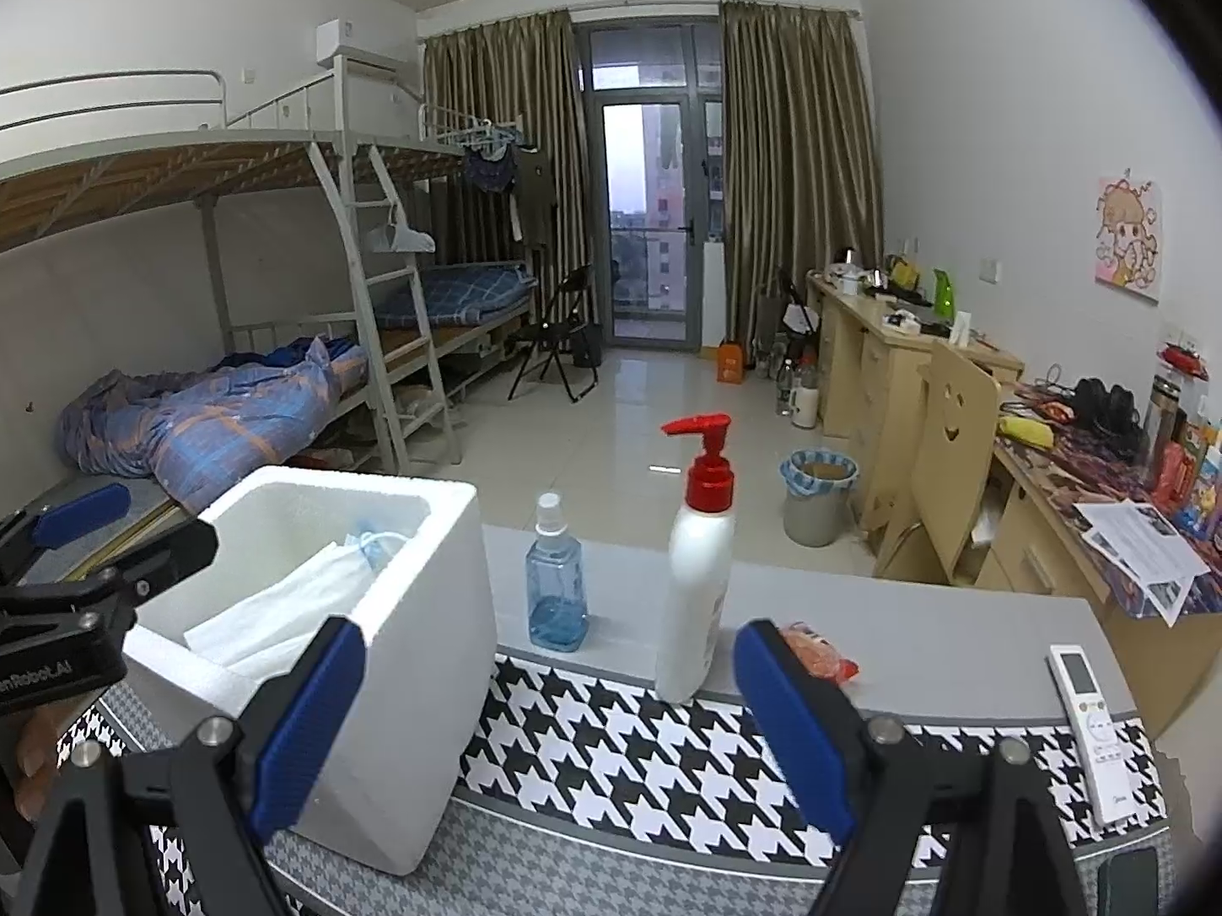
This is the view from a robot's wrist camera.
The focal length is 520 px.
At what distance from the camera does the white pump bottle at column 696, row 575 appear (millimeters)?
276 millimeters
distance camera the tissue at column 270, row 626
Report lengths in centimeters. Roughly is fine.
23 centimeters
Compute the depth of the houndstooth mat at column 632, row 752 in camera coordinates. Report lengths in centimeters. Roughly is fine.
30 centimeters
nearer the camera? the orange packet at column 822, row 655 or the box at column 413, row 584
the box
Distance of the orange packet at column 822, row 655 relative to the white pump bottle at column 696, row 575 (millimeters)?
142 millimeters
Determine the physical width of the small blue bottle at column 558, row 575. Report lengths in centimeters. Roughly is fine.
4 centimeters
